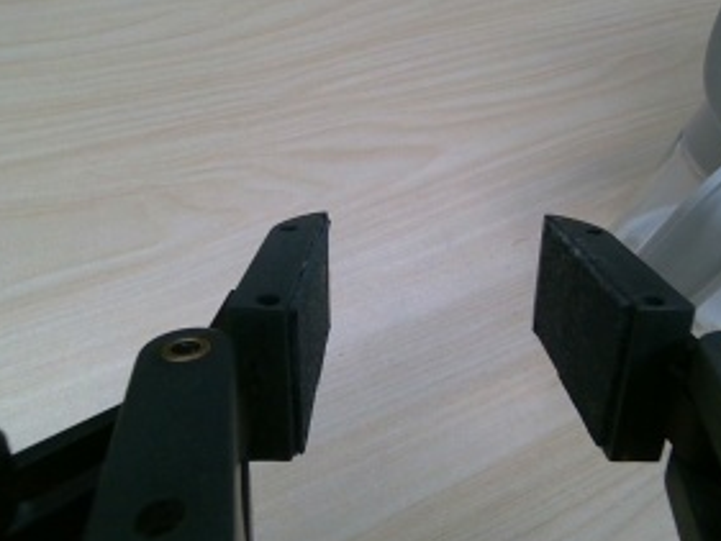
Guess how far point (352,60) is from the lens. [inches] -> The camera is 11.3 in from point (352,60).
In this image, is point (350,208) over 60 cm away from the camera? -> No
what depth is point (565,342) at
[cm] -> Close to 10.1 cm.
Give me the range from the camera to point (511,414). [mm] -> Its depth is about 190 mm.
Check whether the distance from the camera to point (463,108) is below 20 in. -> Yes
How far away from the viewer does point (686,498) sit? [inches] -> Approximately 2.8 in.
